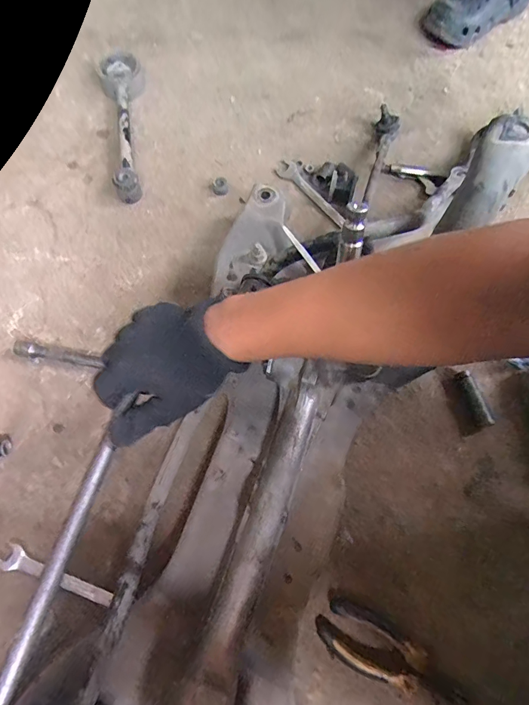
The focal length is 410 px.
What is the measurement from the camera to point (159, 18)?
0.809m

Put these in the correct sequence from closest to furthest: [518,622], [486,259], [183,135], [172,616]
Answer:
1. [486,259]
2. [172,616]
3. [518,622]
4. [183,135]

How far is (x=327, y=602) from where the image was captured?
1.430 ft

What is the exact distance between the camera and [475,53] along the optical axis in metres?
0.754

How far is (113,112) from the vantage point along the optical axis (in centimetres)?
70.9

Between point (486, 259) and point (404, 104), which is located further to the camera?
point (404, 104)

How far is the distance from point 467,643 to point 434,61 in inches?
36.02

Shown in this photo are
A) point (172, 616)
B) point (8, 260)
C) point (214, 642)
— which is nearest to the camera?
point (214, 642)

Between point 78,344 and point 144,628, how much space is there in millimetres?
355

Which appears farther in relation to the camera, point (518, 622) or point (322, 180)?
point (322, 180)

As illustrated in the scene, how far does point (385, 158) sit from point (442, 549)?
0.589 meters

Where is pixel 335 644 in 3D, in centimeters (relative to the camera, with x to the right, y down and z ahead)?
(7.5, 30.5, 40.5)

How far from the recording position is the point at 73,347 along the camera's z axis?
554 millimetres

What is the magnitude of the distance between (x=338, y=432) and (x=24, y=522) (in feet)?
1.233

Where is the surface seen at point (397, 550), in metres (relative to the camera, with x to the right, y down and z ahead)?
(0.158, 0.235, 0.466)

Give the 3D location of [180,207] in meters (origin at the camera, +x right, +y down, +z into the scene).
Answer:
(-0.131, -0.224, 0.652)

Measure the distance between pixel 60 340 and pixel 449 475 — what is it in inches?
21.25

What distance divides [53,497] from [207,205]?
0.467 m

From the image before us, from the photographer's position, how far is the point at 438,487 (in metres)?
0.493

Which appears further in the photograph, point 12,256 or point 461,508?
point 12,256

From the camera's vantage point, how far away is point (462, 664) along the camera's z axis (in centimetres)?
41.4

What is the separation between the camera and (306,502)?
41.7cm

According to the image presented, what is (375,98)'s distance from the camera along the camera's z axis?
0.741 meters
